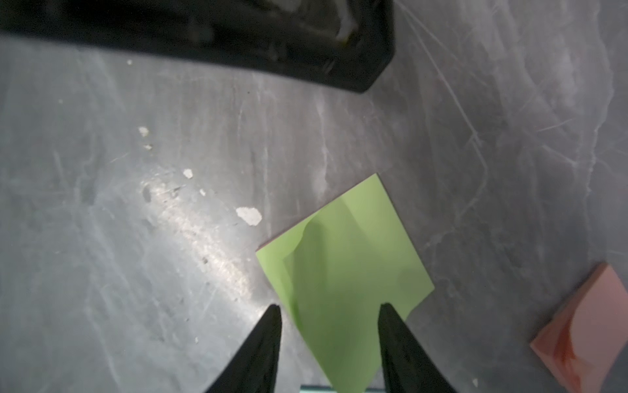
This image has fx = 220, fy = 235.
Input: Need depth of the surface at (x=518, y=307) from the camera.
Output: 145 millimetres
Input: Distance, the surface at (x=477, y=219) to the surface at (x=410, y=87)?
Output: 86 millimetres
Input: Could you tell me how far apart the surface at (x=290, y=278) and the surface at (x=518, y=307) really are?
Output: 151 millimetres
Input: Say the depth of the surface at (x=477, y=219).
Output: 137 millimetres
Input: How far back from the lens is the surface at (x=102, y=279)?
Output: 109 millimetres
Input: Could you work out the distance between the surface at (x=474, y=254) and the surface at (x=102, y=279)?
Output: 207 millimetres
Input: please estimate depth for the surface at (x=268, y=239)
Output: 120 millimetres
